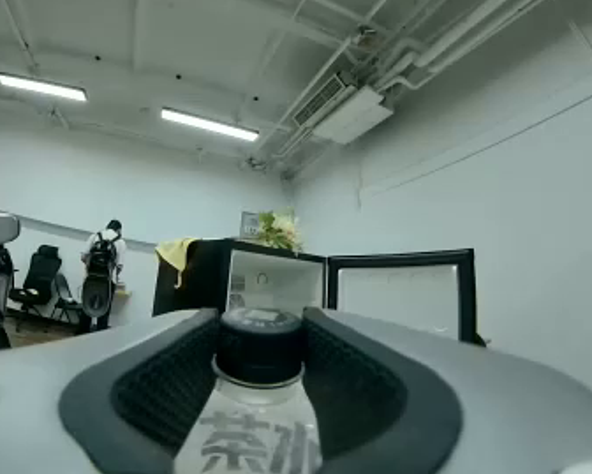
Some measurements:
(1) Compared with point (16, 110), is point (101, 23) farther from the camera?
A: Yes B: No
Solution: B
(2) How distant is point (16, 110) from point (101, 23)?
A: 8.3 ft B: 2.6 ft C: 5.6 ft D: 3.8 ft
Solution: A
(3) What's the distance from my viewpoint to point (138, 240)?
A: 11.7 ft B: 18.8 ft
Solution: A
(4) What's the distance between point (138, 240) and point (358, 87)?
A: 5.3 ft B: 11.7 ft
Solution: B
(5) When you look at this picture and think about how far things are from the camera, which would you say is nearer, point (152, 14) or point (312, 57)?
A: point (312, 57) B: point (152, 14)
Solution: B
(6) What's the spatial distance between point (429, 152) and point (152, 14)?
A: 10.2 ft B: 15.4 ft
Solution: A
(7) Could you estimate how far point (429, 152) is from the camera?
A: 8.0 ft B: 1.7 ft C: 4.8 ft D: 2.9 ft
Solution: A
